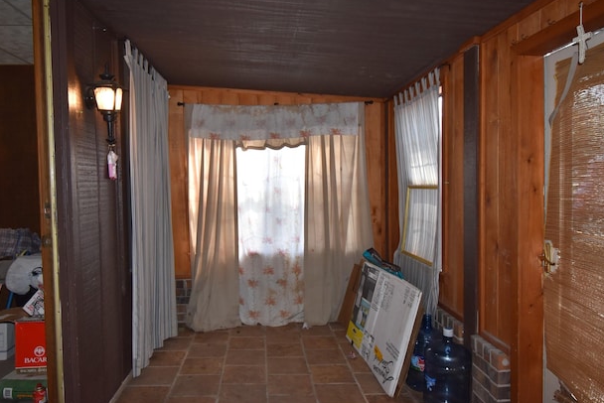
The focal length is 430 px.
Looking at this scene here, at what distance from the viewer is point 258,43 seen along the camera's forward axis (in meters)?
2.79

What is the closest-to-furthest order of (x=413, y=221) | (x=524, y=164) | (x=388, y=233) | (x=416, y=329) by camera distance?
(x=524, y=164) → (x=416, y=329) → (x=413, y=221) → (x=388, y=233)

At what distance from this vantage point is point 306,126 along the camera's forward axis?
415 cm

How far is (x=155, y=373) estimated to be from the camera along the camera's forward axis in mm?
3122

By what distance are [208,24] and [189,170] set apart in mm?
1833

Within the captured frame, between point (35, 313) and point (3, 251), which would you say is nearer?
point (35, 313)

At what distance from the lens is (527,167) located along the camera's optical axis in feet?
7.08

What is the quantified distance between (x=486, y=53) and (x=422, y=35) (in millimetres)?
377

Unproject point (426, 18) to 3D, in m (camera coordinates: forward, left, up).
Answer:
(2.28, -0.66, 0.98)

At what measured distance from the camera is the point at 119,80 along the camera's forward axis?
286 cm

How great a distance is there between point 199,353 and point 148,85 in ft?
7.16

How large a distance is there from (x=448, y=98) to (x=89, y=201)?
2.40 metres

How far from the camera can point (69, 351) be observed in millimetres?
2169

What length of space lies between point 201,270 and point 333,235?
1311 mm

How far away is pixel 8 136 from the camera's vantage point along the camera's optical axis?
184 inches

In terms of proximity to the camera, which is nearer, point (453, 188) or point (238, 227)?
point (453, 188)

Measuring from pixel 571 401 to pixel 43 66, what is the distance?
2.99 metres

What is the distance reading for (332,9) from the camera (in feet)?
7.17

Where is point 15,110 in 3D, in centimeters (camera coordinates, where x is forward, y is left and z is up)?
(469, 317, 100)

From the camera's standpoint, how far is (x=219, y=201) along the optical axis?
406 cm

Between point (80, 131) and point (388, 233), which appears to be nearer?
point (80, 131)

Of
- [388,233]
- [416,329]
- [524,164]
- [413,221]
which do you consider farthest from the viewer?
[388,233]

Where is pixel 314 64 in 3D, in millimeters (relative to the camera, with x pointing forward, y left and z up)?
(3223, -93, 1039)
